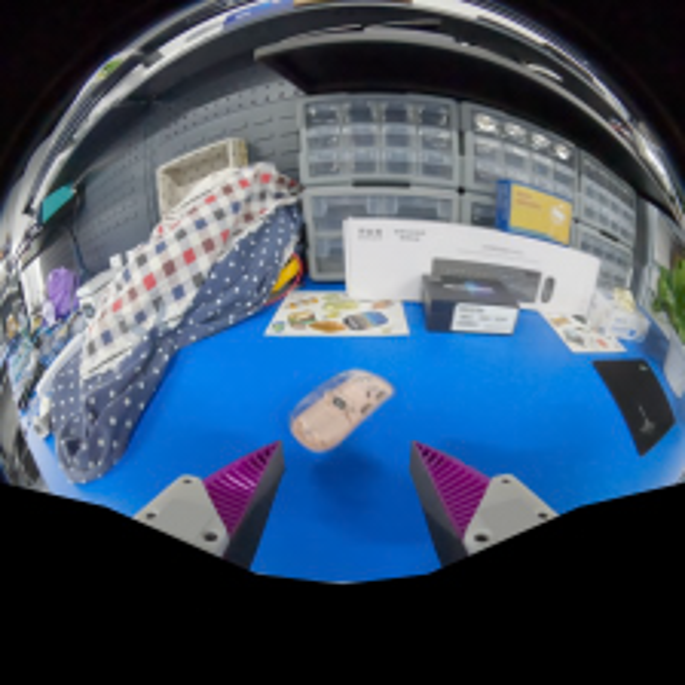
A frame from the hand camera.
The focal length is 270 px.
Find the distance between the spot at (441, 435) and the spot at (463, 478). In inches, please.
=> The actual distance between the spot at (441, 435) and the spot at (463, 478) is close to 5.3 inches.
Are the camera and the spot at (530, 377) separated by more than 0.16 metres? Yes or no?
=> yes
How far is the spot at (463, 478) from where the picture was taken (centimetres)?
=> The spot at (463, 478) lies at roughly 10.3 centimetres from the camera.
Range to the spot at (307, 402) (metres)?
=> The spot at (307, 402) has a depth from the camera of 0.259 metres.
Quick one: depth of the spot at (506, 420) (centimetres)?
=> The z-distance from the camera to the spot at (506, 420) is 23.2 centimetres.
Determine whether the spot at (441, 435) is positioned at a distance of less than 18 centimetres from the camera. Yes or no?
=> no
